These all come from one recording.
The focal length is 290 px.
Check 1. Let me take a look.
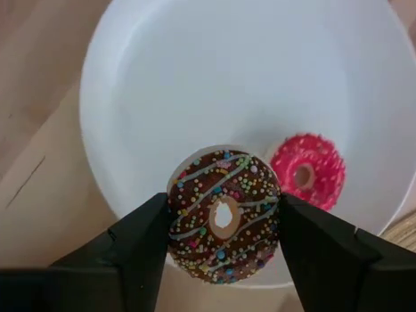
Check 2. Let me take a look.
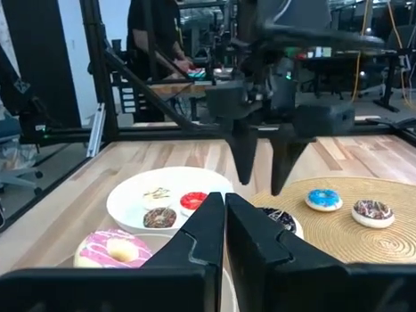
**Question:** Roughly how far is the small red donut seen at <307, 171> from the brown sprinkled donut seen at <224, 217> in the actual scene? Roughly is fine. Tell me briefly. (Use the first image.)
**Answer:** I get 86 millimeters.

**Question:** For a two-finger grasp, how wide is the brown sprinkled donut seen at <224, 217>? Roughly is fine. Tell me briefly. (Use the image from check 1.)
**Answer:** 36 millimeters wide.

